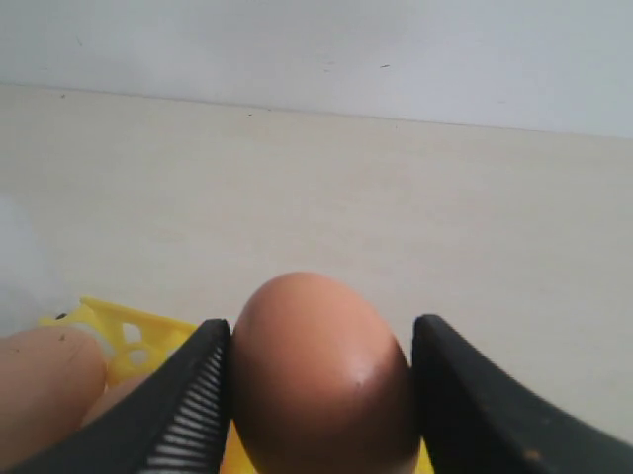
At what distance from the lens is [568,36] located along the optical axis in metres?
0.322

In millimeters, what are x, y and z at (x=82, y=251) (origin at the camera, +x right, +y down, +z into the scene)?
(-136, 19, 288)

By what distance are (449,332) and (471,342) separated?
5.53 inches

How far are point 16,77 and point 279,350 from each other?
0.460 meters

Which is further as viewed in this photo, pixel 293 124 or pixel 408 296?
pixel 293 124

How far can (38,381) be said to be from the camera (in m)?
0.153

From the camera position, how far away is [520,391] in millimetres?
81

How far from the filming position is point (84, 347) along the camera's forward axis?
171 mm

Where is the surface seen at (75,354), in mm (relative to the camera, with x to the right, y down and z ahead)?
(-81, 46, 166)

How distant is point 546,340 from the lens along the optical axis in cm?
23.3

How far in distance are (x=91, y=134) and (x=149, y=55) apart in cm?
8.0

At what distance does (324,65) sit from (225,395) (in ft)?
1.007

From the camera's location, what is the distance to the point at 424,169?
0.336 meters

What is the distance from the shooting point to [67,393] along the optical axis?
0.514ft

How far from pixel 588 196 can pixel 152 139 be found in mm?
308

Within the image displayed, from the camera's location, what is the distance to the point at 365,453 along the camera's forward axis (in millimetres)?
92

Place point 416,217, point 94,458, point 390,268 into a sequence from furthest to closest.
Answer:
point 416,217 > point 390,268 > point 94,458

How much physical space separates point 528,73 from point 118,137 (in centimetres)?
30.6

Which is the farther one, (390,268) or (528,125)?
(528,125)

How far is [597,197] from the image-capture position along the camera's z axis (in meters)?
0.310

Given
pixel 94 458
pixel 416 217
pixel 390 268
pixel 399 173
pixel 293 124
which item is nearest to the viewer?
pixel 94 458

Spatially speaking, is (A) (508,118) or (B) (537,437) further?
(A) (508,118)

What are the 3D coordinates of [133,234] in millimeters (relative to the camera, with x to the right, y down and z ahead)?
(-110, 10, 297)
